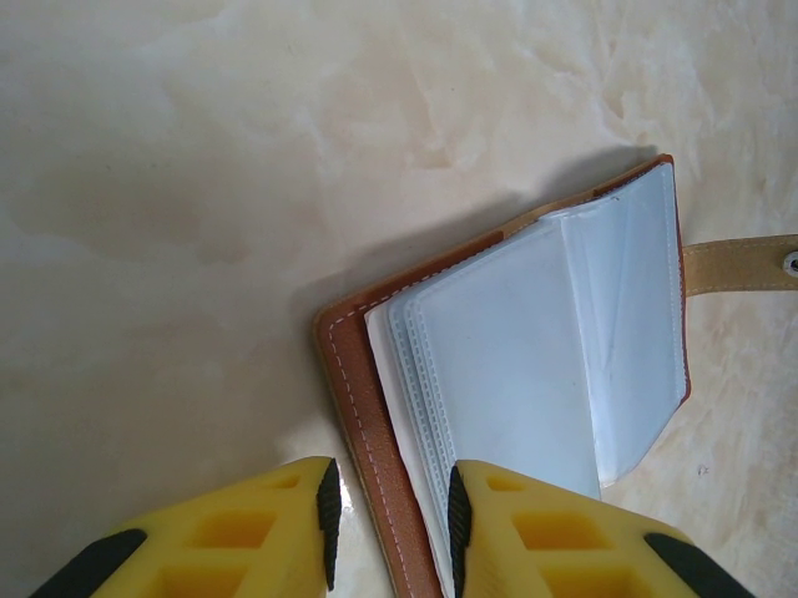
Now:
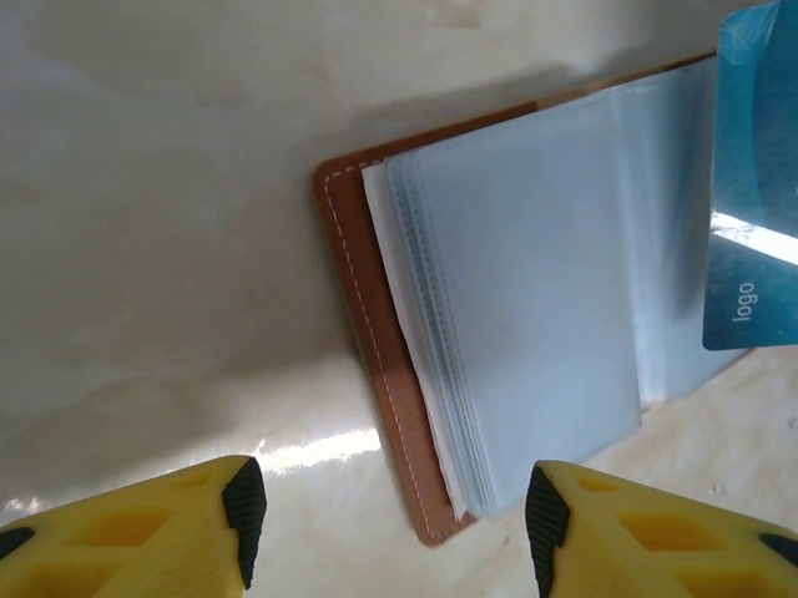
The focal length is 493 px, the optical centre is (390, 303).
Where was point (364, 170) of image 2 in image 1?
[366, 314]
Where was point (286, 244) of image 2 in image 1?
[287, 392]
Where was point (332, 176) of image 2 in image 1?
[335, 323]
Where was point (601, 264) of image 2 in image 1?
[563, 369]
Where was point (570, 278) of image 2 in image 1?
[541, 386]
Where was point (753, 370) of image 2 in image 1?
[670, 431]
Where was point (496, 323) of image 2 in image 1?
[486, 440]
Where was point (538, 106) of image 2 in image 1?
[504, 235]
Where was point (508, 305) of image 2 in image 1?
[494, 422]
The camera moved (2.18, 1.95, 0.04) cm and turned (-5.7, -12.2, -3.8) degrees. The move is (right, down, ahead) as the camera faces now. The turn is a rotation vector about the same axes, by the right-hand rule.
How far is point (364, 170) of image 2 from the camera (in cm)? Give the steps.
In image 1: (366, 314)
Lens distortion: small
With the camera's turn undone = (366, 314) rotated by (5.7, 12.2, 3.8) degrees = (473, 266)
Parallax in x = 473 - 364 = 109 px
Pixels from centre = 473 - 390 = 83 px
Depth = (focal length * move right - pixels from centre * move ahead) / parallax = (493 * 2.18 - 83 * 0.04) / 109 = (1074.74 - 3.32) / 109 = 1071.42 / 109 = 9.8 cm
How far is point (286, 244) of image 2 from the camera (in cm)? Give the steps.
In image 1: (287, 392)
Lens distortion: small
With the camera's turn undone = (287, 392) rotated by (5.7, 12.2, 3.8) degrees = (390, 337)
Parallax in x = 390 - 286 = 104 px
Pixels from centre = 390 - 390 = 0 px
Depth = (focal length * move right - pixels from centre * move ahead) / parallax = (493 * 2.18 - 0 * 0.04) / 104 = (1074.74 - 0) / 104 = 1074.74 / 104 = 10.3 cm
